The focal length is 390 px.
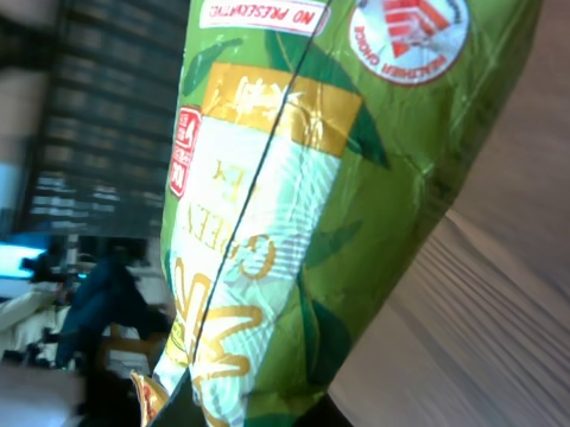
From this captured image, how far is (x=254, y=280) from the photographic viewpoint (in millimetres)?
64

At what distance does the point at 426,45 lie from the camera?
59 millimetres

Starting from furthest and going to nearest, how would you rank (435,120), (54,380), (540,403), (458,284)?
(54,380), (458,284), (540,403), (435,120)

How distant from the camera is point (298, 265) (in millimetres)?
63

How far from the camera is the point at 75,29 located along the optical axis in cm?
38.4

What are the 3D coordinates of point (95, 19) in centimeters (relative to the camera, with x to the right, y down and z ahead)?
(-20.2, -20.8, 39.0)

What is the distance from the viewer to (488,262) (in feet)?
0.841

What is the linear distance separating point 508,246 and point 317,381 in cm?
22.5

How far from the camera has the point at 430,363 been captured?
270 mm

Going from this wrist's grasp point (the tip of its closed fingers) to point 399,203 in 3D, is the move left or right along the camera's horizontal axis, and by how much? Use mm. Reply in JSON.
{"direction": "right", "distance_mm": 27}

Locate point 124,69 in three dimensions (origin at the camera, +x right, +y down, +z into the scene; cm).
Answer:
(-18.5, -16.6, 42.5)

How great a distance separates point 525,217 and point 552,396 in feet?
0.323

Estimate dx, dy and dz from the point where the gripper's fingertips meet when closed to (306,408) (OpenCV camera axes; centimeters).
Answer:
(1.2, -0.4, -3.5)

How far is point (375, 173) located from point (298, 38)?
0.083 feet

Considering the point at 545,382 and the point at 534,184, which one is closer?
the point at 545,382

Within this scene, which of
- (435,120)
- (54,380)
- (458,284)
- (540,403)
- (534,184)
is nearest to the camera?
(435,120)

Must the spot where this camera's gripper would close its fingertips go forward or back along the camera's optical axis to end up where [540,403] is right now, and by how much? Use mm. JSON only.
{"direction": "forward", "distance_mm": 121}

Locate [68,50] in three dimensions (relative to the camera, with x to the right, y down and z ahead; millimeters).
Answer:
(-230, -174, 386)

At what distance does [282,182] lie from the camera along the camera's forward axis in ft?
0.205

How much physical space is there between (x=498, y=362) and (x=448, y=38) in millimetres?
233

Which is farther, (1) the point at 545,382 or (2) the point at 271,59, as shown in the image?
(1) the point at 545,382

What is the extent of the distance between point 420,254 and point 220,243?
0.853 ft

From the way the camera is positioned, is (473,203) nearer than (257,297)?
No

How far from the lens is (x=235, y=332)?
64 mm

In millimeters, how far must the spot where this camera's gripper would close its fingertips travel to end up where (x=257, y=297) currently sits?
37

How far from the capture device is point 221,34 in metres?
0.067

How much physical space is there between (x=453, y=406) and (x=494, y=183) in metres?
0.145
